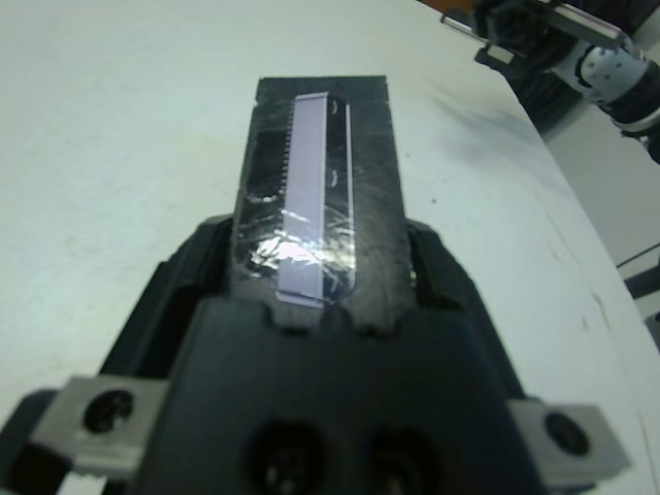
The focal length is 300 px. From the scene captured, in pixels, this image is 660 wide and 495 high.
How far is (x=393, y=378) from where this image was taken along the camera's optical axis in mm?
47

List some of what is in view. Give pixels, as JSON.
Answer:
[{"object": "silvery strip", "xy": [315, 196]}]

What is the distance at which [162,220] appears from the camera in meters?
0.12

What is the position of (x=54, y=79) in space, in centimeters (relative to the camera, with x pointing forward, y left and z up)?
(14.6, 12.6, 8.3)

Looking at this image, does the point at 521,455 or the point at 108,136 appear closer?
the point at 521,455

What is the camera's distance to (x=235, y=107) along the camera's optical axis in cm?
18.3

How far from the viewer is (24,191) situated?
10.8cm

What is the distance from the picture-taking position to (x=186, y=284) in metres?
0.08

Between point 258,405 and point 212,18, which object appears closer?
point 258,405

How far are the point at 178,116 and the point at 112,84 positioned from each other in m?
0.04

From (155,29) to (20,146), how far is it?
14.0cm

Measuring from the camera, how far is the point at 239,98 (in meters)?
0.19

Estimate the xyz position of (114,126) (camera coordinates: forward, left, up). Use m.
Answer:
(0.142, 0.092, 0.057)

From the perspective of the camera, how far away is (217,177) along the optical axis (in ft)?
0.47

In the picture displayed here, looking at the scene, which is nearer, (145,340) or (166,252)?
(145,340)

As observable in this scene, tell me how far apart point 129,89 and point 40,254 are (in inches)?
4.21

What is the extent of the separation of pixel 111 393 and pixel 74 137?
12.7 cm

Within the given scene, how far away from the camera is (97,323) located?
0.09 m
